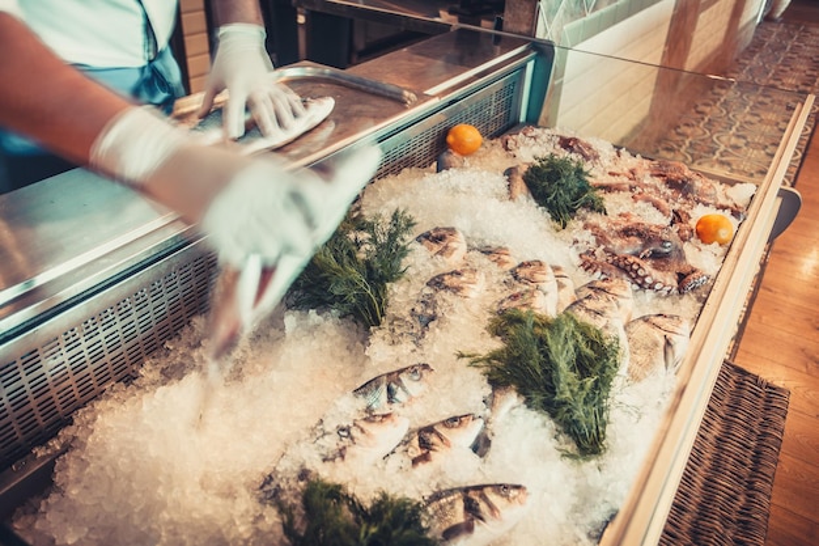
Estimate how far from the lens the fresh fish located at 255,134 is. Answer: 153 cm
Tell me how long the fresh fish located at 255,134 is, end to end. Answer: 25 cm
